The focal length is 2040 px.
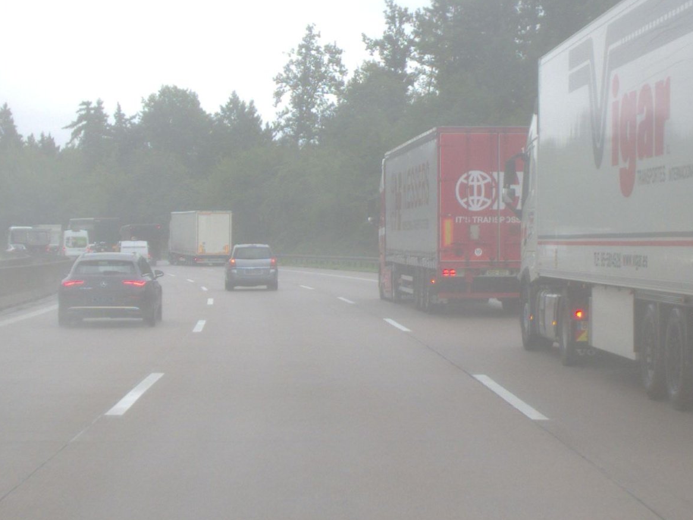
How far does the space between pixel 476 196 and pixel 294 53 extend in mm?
4667

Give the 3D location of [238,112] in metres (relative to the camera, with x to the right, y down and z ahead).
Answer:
(-2.19, -2.96, 41.24)

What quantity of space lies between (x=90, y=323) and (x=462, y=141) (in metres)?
9.22

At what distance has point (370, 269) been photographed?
136ft

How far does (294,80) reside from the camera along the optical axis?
4129cm

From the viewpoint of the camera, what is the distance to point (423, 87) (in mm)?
41173

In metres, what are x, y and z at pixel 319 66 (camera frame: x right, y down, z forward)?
(-0.56, -3.89, 41.37)

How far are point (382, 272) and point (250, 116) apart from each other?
413 cm

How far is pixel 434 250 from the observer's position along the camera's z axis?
47154 mm

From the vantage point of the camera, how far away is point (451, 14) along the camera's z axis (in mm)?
41124

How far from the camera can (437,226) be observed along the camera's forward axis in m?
41.4

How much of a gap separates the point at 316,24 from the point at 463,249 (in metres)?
5.40

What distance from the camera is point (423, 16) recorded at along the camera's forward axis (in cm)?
4111

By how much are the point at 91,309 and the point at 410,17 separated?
954 cm

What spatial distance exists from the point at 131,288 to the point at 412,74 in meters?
8.28

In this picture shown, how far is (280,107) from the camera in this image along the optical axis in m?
41.3

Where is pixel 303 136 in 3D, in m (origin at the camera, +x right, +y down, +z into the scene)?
(-0.88, -2.48, 41.25)

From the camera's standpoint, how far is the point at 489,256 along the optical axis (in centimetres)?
4121
